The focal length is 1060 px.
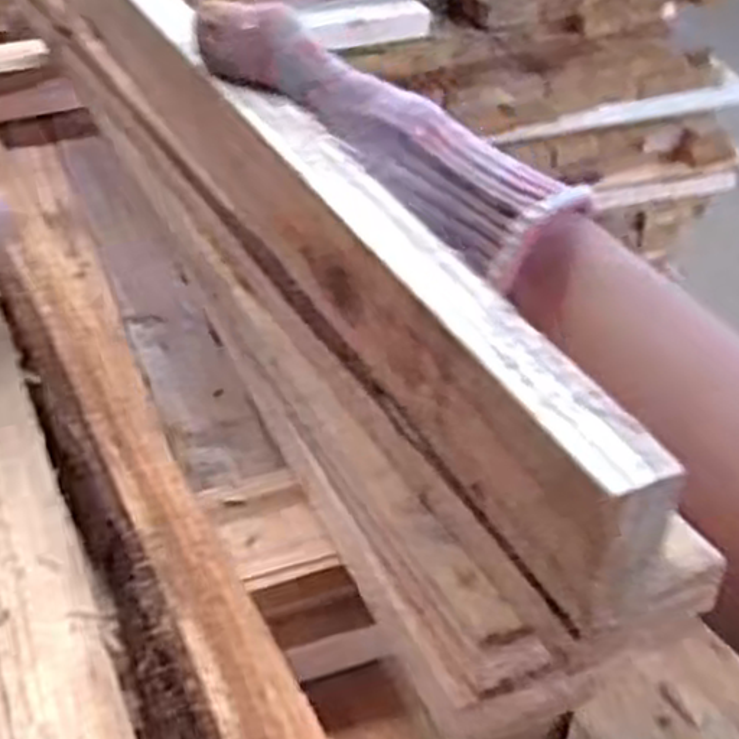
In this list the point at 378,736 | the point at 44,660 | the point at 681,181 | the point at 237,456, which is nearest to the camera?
the point at 44,660

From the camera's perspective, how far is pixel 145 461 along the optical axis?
0.32 m

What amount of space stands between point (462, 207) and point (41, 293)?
0.558 feet

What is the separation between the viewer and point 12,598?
0.914 ft

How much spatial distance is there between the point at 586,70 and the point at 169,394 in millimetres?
583

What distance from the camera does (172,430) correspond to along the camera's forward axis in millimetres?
412

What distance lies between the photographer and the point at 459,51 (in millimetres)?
791

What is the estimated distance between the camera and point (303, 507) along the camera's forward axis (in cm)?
33.1

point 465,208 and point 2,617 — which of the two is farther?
point 465,208

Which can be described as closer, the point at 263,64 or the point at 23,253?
the point at 263,64

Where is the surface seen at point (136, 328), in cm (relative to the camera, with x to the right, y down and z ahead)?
(-10.3, -1.8, 46.1)

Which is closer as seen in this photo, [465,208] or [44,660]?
[44,660]

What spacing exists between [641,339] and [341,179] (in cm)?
10.4

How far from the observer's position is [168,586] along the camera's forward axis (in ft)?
0.92

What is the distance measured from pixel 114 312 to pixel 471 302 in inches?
9.88

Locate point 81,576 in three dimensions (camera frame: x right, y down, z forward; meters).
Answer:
(-0.078, 0.055, 0.287)

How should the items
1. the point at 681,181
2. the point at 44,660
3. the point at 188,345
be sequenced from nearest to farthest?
the point at 44,660 < the point at 188,345 < the point at 681,181

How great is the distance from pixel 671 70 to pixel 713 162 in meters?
0.10

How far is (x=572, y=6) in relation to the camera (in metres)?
0.81

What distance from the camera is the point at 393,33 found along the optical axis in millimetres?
682

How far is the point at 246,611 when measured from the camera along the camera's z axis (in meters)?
0.27

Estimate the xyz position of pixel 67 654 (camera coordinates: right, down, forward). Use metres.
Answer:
(-0.076, 0.070, 0.267)

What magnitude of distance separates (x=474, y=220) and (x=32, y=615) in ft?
0.58
